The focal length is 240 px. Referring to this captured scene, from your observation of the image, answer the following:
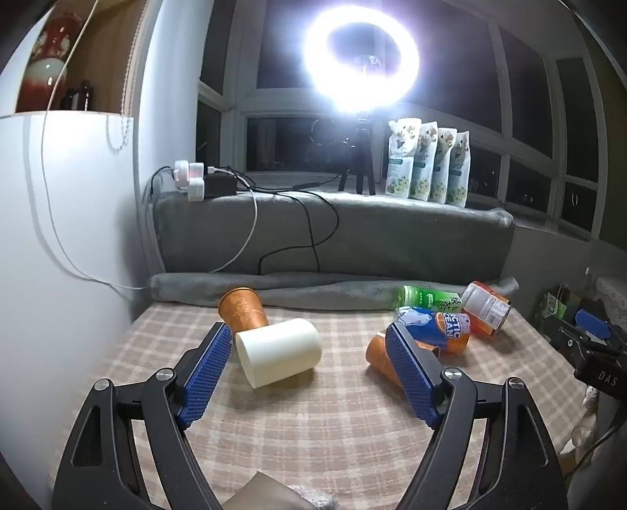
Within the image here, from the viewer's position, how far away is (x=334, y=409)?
25.0 centimetres

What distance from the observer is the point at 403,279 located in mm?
477

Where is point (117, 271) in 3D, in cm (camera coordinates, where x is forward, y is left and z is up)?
(36.9, 38.2, -2.0)

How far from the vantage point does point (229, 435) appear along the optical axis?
203mm

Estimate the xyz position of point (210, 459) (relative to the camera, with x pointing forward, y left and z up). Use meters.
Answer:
(0.170, 0.102, -0.203)

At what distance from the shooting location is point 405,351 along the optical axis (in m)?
0.089

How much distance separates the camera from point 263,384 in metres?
0.260

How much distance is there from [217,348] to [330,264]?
381 millimetres

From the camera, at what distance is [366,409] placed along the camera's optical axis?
24.8 cm

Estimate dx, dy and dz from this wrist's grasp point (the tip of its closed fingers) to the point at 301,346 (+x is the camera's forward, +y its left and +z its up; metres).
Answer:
(0.148, 0.010, -0.067)

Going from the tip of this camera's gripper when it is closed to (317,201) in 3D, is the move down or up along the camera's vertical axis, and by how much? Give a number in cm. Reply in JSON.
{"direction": "up", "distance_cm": 14.3}

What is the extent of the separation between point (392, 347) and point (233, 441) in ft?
0.706

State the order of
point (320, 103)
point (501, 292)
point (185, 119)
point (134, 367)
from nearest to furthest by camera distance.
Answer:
point (134, 367) < point (501, 292) < point (185, 119) < point (320, 103)

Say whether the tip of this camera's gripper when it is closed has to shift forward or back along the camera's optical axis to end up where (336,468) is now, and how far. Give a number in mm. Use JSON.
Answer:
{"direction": "forward", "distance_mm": 45}

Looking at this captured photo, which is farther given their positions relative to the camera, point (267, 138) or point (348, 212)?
point (267, 138)

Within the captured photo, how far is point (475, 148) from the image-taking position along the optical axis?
106.9cm

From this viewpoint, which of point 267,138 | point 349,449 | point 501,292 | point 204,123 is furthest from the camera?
point 267,138

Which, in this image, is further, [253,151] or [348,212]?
[253,151]

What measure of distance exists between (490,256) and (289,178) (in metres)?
0.966

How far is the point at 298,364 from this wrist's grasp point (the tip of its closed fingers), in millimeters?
172

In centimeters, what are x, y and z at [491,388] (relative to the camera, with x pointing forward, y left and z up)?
(6.0, -6.6, -4.6)

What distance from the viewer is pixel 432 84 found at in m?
0.929

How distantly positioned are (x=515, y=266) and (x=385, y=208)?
0.433 metres

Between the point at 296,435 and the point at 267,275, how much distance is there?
11.84 inches

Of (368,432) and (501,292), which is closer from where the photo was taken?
(368,432)

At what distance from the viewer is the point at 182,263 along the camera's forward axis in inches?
18.40

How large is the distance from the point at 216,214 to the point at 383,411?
423 millimetres
